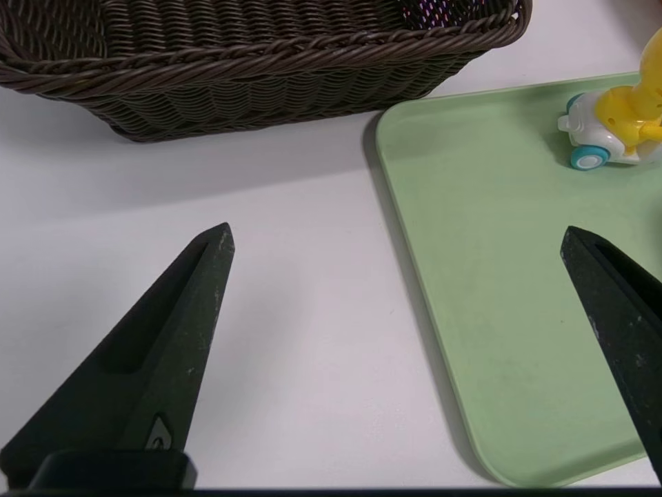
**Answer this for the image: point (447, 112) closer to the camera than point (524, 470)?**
no

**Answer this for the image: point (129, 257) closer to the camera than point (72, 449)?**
no

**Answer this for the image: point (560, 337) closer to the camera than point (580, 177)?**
yes

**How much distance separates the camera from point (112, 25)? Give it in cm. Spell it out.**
thirty-five centimetres

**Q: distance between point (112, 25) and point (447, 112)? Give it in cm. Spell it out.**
twenty-six centimetres

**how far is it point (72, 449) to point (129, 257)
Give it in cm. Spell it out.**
twenty-four centimetres

